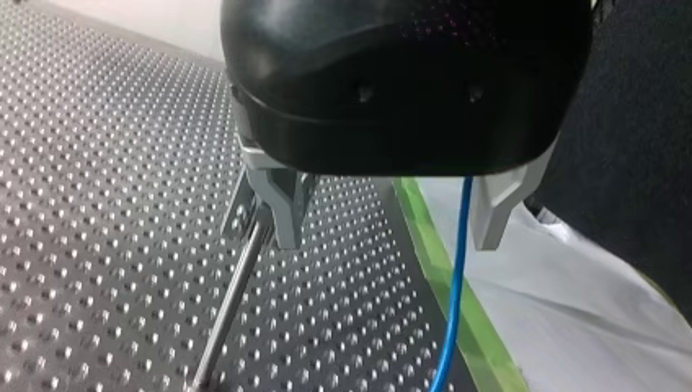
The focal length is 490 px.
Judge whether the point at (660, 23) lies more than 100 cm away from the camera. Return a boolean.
false
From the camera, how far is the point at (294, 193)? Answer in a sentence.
Looking through the camera, the point at (294, 193) is about 15.7 cm away.
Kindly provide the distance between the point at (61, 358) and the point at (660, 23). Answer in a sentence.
The distance from the point at (61, 358) to the point at (660, 23) is 81.4 cm.
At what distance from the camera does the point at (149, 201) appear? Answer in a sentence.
The photo places the point at (149, 201) at a depth of 39.6 cm.
